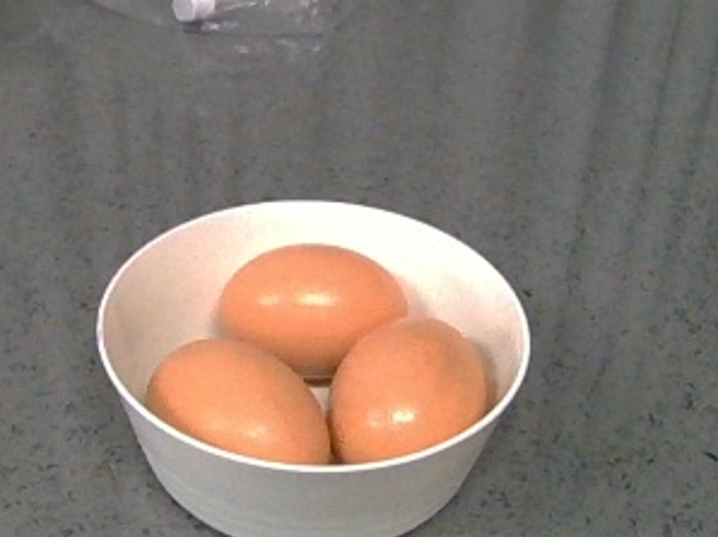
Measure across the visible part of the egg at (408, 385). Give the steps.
True size ≈ 4.4 cm
Endpoints: (329, 409), (484, 363)
Size in the image = √((484 − 329)² + (409 − 363)²) = 162 px
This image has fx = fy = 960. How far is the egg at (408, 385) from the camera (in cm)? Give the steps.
Distance from the camera = focal length × true size ÷ size in the image = 960 × 4.4 ÷ 162 = 26.1 cm
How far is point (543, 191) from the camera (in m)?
0.42
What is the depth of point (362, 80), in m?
0.53
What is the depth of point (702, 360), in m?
0.32
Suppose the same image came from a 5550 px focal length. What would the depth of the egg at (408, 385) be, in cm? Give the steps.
Distance from the camera = focal length × true size ÷ size in the image = 5550 × 4.4 ÷ 162 = 150.7 cm
